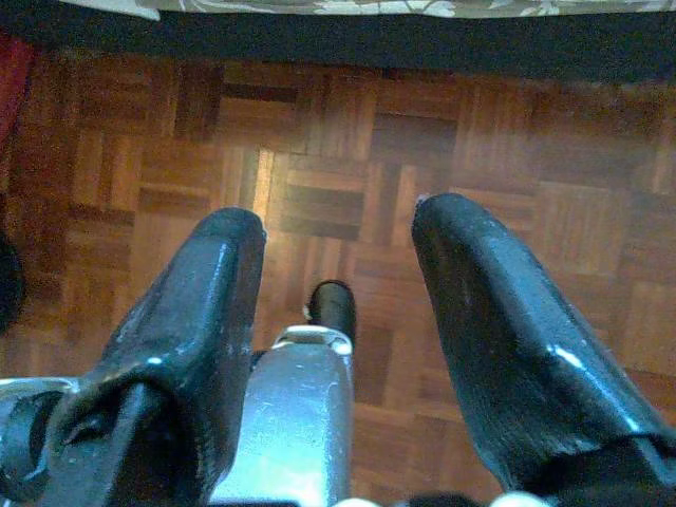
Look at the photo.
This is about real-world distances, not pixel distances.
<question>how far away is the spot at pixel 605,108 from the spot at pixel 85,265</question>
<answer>88.0 cm.</answer>
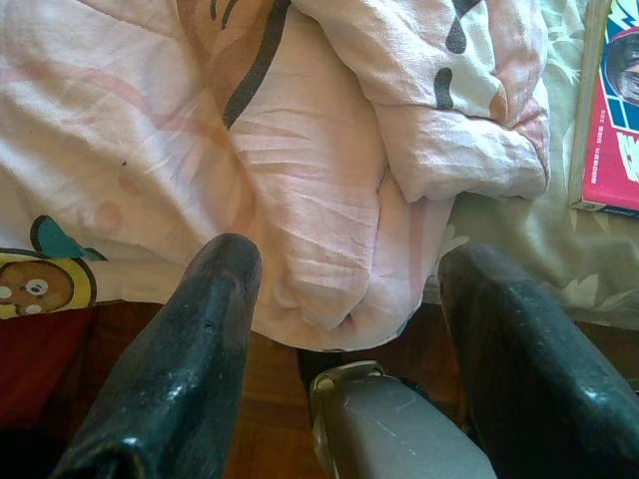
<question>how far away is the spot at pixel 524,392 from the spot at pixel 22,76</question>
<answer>28.1 cm.</answer>
